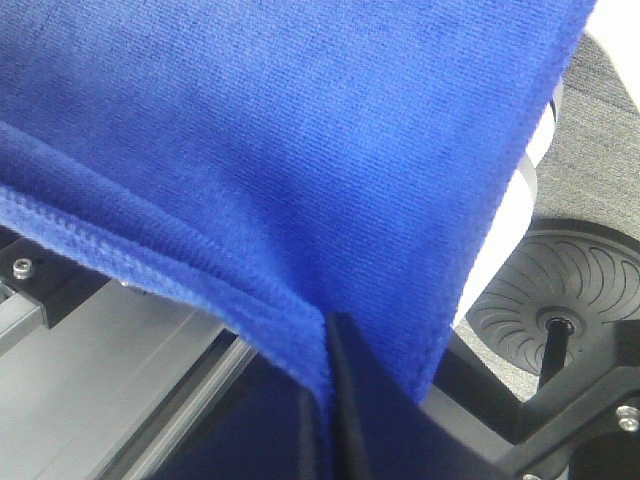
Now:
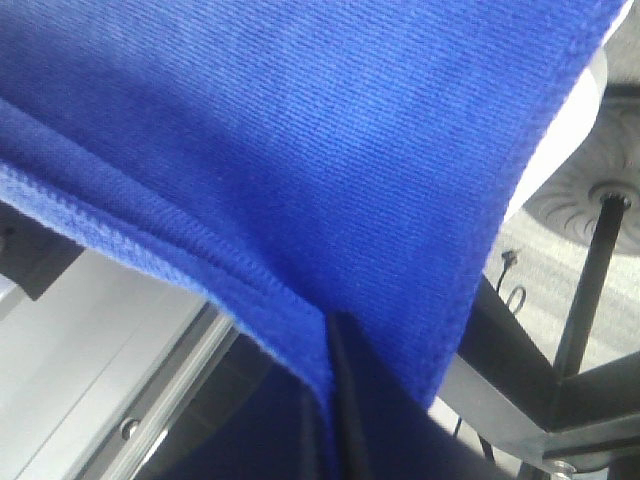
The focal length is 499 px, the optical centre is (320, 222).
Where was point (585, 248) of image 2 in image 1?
[536, 377]
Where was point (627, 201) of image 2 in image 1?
[570, 327]
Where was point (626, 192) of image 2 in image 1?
[568, 318]
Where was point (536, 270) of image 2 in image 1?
hidden
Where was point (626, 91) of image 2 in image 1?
[557, 224]
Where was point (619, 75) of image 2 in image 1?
[549, 211]
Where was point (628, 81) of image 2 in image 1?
[557, 216]
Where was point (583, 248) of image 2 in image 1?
[534, 377]
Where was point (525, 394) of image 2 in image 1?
[491, 418]
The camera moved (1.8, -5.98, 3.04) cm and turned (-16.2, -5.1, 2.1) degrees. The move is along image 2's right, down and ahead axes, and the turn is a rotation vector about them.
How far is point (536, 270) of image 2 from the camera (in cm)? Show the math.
Match in image 1: hidden, so can't triangulate
Estimated depth ≈ 142.7 cm
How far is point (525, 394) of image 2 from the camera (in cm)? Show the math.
Match in image 1: (491, 418)
Lens distortion: small
Without the rotation = (491, 418) rotated by (16.2, 5.1, -2.1) degrees = (534, 265)
Shift in y = 265 - 394 = -129 px
Pixels from centre = 265 - 222 = 43 px
Depth = (focal length · move down - pixels from centre · move ahead) / shift = (499 · (-5.98) - 43 · 3.04) / (-129) = (-2984.02 - 130.72) / (-129) = -3114.74 / (-129) = 24.1 cm
